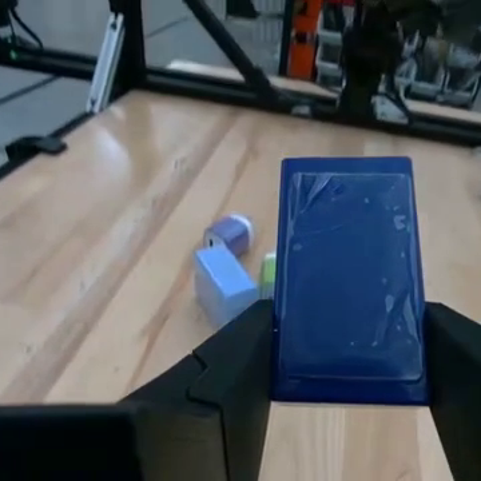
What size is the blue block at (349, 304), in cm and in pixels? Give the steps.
Real span ≈ 6.1 cm
Endpoints: (349, 159), (349, 401)
Span in the image = 401 - 159 = 242 px
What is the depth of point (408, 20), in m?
0.471
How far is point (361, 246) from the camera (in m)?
0.106
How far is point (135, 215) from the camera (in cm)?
42.7
